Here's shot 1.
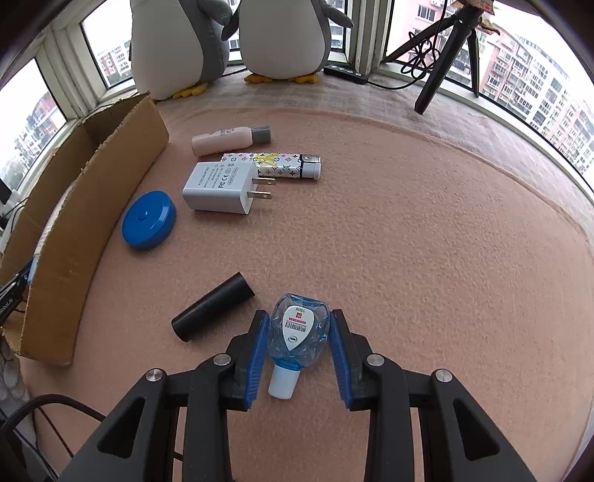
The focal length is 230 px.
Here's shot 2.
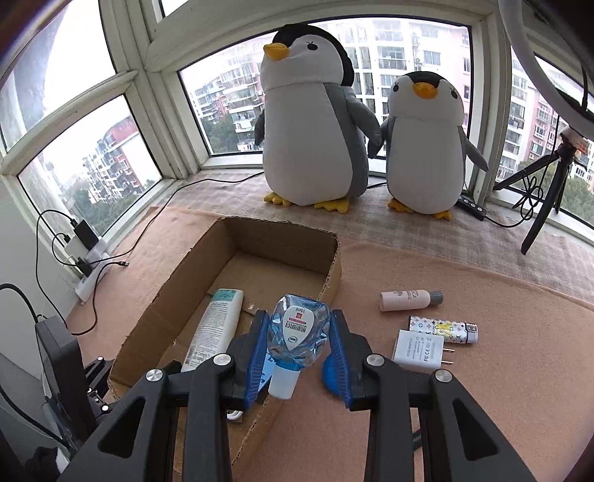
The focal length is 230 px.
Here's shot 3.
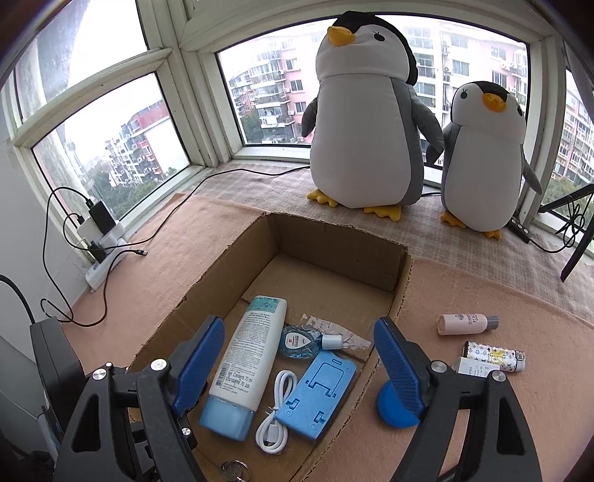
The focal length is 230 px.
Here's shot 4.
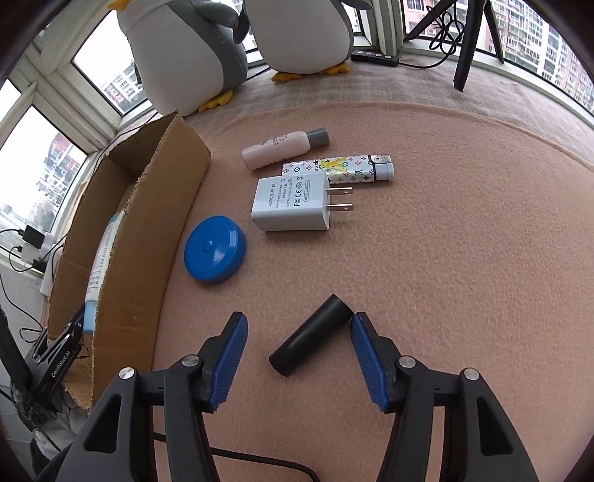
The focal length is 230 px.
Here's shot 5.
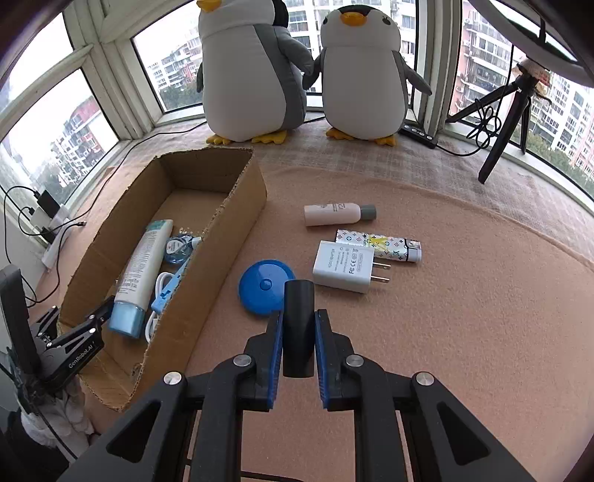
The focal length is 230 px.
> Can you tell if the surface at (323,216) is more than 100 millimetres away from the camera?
Yes
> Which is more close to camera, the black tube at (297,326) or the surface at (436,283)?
The black tube at (297,326)
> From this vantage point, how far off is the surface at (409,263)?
194 millimetres
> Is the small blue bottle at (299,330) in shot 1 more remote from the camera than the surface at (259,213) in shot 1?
No
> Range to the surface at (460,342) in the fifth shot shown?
150 millimetres
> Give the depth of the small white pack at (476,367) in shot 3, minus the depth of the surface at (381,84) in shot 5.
-78 millimetres
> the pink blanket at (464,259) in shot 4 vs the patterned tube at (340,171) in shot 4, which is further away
The patterned tube
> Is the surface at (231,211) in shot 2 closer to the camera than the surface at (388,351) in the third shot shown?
No
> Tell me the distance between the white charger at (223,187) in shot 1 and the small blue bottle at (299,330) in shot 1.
100 millimetres
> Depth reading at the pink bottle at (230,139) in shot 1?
173 millimetres
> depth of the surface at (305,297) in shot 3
240 millimetres
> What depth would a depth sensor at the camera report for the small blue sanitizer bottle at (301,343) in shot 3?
190 millimetres
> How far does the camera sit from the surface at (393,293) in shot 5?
183 millimetres
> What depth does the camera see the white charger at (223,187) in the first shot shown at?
139 millimetres
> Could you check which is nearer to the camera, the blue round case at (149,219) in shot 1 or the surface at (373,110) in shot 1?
The blue round case at (149,219) in shot 1
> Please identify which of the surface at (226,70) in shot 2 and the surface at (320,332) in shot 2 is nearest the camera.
The surface at (320,332) in shot 2
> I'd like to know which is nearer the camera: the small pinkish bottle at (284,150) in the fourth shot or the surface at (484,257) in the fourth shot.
The surface at (484,257) in the fourth shot
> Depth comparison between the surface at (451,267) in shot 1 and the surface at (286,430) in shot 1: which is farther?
The surface at (451,267) in shot 1
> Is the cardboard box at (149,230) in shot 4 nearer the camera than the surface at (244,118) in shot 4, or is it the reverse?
The cardboard box at (149,230) in shot 4
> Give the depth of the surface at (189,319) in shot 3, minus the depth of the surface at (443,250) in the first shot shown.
61 millimetres
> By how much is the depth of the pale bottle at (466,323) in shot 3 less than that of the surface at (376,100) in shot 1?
60 millimetres
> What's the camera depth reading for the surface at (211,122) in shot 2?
502 millimetres
